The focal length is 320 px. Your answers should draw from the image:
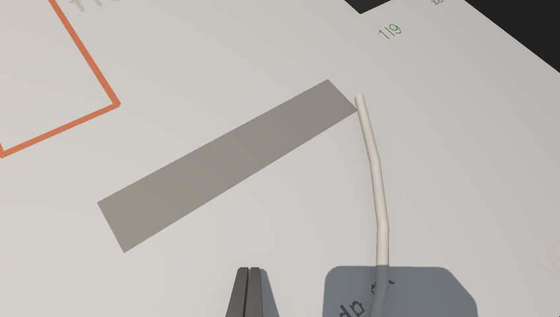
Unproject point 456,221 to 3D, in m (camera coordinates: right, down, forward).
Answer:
(0.085, 0.030, 0.155)

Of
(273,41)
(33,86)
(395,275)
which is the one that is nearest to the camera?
(395,275)

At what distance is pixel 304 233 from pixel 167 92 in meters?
0.102

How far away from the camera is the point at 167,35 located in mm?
189

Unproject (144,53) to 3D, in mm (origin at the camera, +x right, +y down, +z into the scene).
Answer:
(-76, -59, 181)

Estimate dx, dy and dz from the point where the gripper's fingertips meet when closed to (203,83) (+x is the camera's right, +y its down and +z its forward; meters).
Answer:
(-0.030, -0.087, 0.046)

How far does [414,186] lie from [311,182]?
5.2cm

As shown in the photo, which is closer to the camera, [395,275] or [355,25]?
[395,275]

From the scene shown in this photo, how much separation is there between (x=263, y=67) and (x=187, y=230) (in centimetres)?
10.0

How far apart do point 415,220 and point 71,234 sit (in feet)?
0.495

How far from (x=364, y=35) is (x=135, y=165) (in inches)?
6.24

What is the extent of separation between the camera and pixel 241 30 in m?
0.198

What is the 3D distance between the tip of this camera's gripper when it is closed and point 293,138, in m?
0.069

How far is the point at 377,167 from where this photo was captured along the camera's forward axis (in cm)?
15.8

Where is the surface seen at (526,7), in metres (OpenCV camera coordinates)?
(1.259, -0.770, 1.646)

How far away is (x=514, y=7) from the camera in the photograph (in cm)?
163.4

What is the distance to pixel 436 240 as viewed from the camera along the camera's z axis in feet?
0.489

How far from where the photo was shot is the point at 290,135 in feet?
0.546

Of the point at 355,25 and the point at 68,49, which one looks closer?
the point at 68,49

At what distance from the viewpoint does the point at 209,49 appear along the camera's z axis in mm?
188

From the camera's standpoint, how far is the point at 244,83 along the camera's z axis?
179 millimetres

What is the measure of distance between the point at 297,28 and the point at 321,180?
0.105m

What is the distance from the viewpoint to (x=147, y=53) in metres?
0.181

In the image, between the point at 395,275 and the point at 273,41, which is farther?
the point at 273,41

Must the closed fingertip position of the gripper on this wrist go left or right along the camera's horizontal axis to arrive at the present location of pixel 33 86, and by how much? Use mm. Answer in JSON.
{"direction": "left", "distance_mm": 112}

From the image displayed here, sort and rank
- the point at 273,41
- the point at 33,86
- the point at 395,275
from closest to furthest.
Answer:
the point at 395,275, the point at 33,86, the point at 273,41
